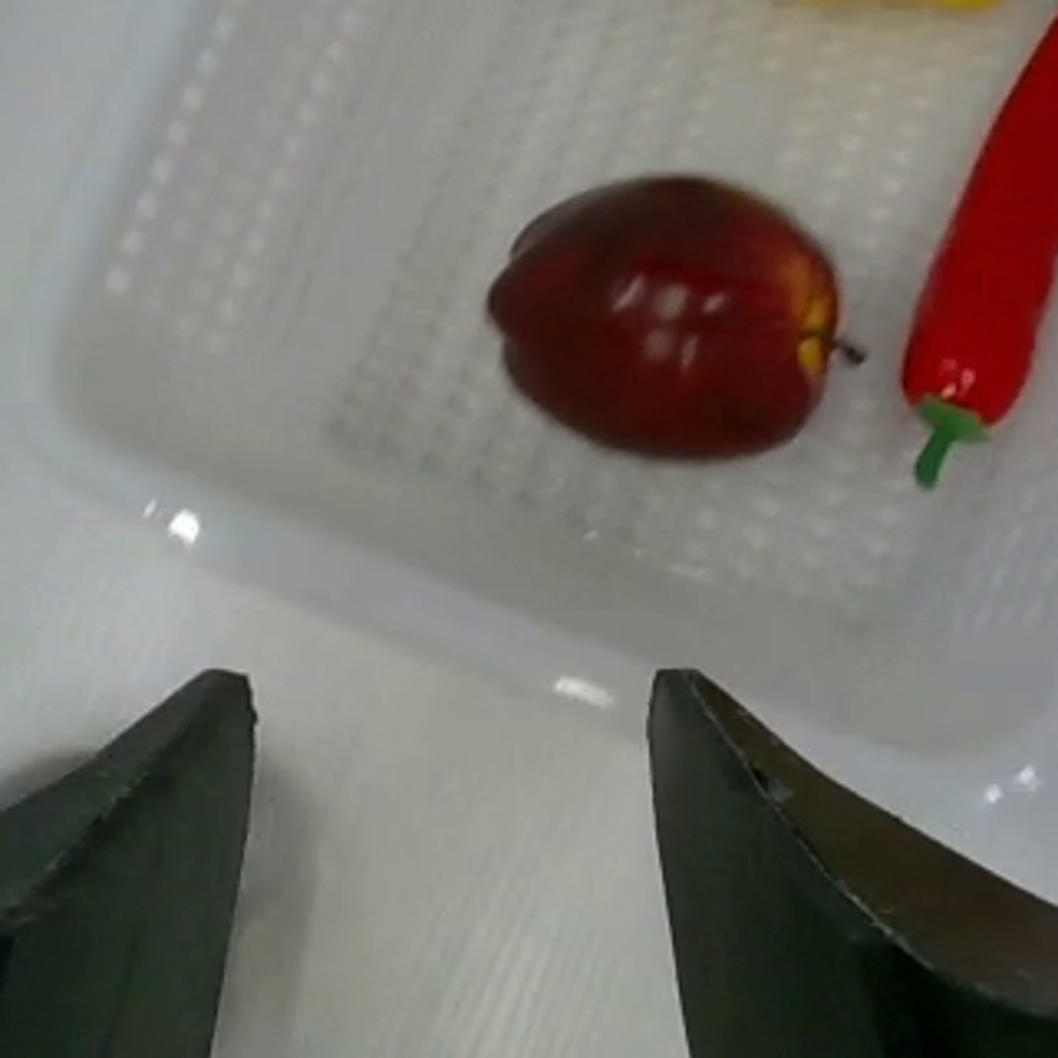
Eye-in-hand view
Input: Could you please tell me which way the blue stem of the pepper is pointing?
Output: The stem is green, not blue; it points downward.
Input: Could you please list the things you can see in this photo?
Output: Apple, chili pepper, plastic tray, gripper fingers, partial yellow object
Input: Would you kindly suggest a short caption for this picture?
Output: Gripper approaching a tray of produce
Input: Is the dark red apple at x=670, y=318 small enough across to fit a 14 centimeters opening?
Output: Yes.
